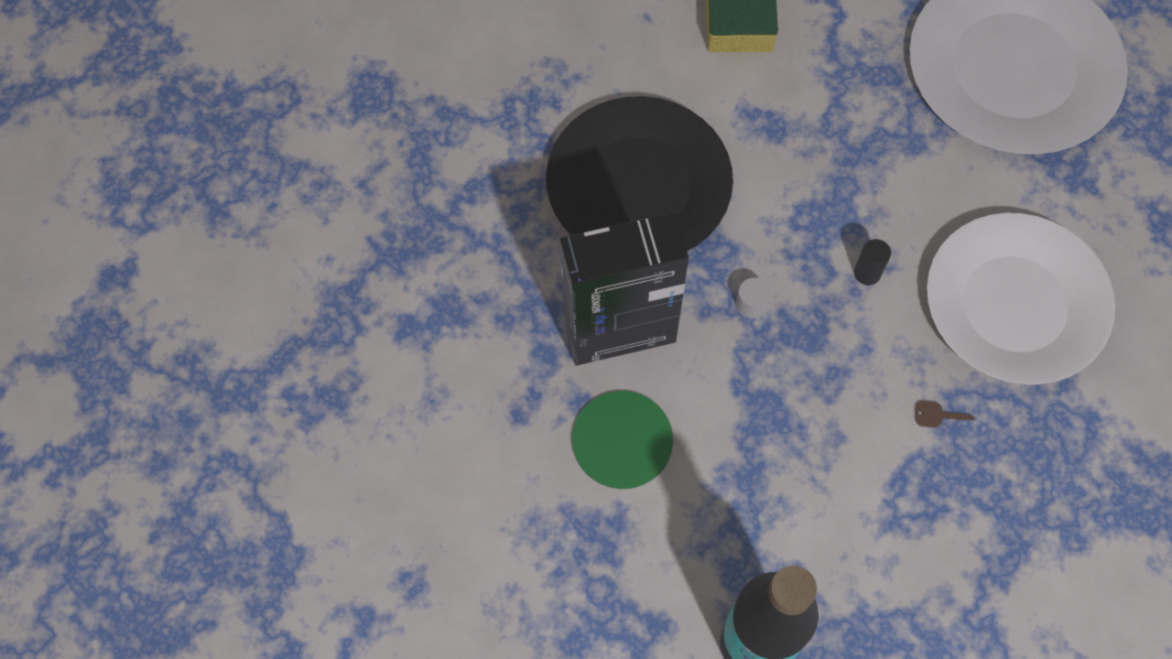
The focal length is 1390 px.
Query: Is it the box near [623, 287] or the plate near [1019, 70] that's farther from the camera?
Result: the plate
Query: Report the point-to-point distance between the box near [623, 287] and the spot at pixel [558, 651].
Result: about 1.0 ft
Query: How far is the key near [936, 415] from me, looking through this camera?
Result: about 3.9 ft
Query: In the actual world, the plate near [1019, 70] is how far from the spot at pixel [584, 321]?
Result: about 1.7 ft
